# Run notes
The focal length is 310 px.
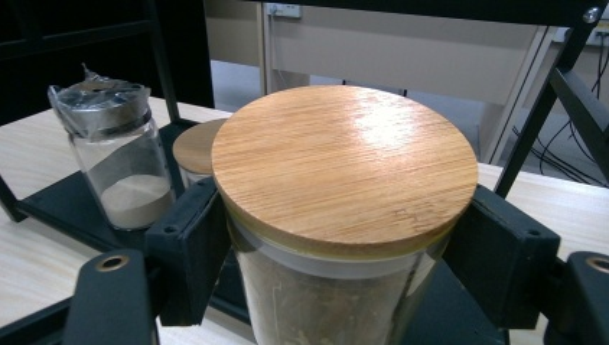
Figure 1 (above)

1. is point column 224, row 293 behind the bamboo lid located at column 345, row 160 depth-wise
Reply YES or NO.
YES.
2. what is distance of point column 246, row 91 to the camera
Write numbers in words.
Two hundred twenty-eight centimetres.
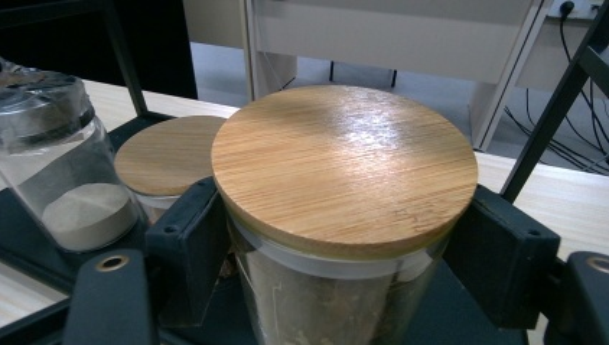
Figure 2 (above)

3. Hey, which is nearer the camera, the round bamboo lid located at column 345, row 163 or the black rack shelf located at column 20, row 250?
The round bamboo lid.
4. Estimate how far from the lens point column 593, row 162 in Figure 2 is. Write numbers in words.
One hundred forty-three centimetres.
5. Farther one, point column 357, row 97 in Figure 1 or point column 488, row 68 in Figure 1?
Point column 488, row 68 in Figure 1.
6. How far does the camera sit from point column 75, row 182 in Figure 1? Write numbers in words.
Thirty centimetres.
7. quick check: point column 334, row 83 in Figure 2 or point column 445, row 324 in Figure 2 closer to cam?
Point column 445, row 324 in Figure 2.
